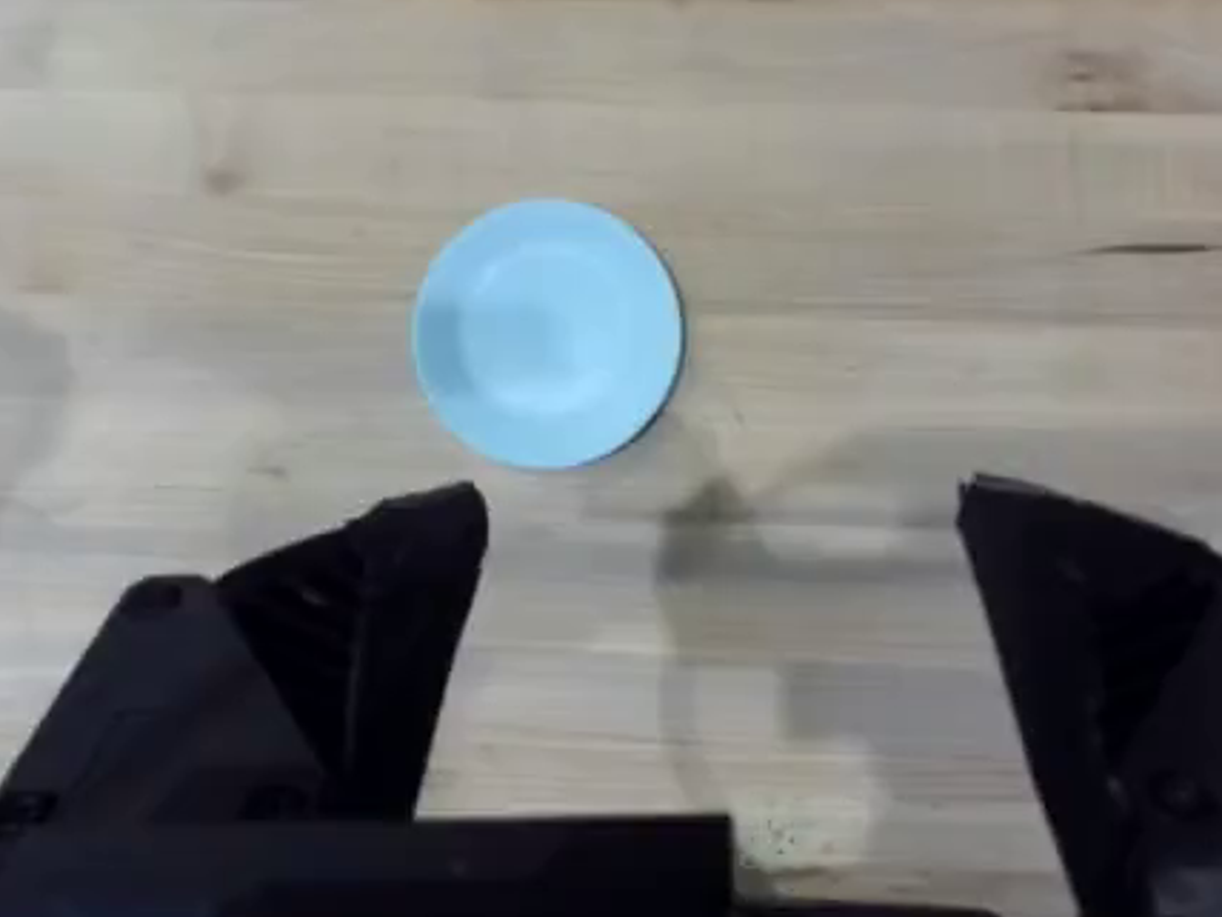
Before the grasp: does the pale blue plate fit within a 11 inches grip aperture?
yes

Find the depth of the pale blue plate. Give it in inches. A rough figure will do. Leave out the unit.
18

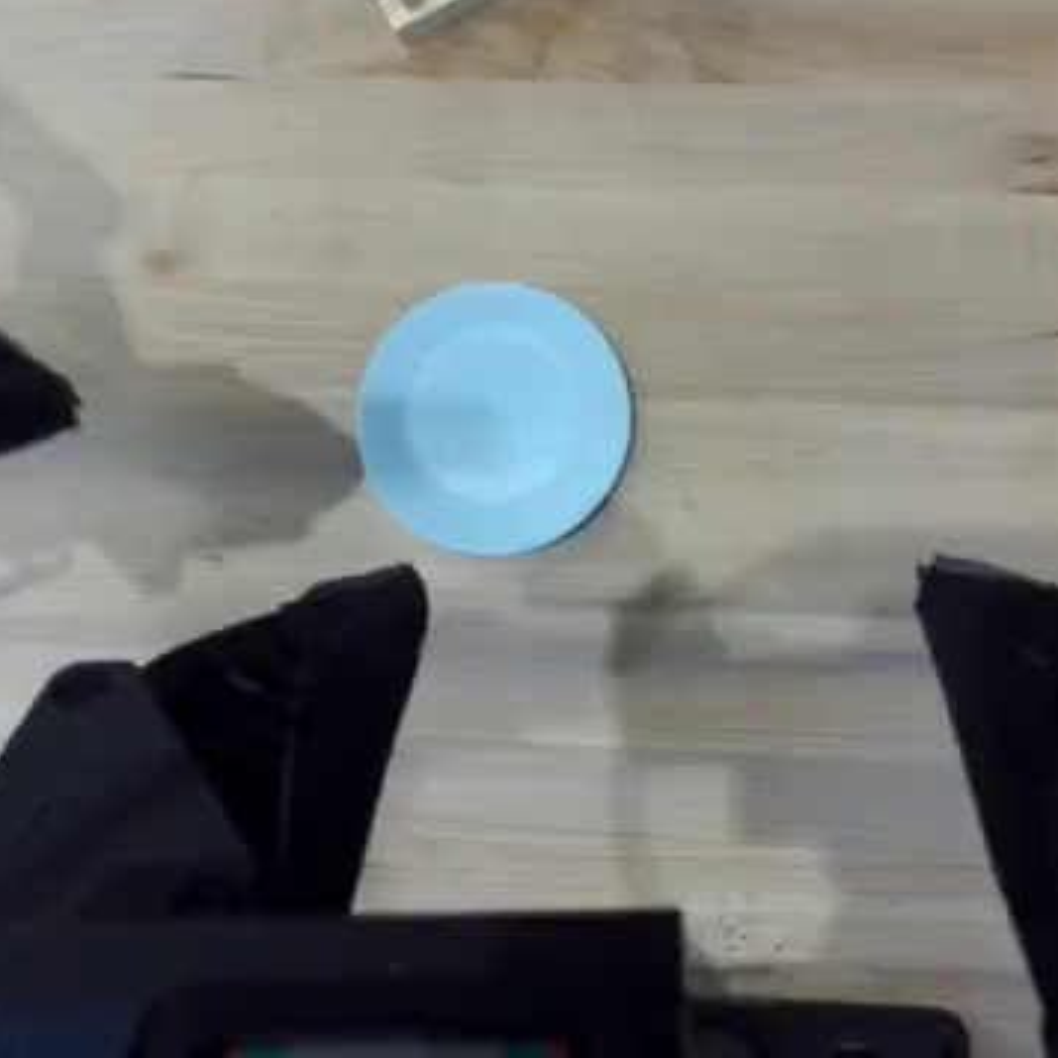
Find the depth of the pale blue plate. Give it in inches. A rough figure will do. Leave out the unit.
18

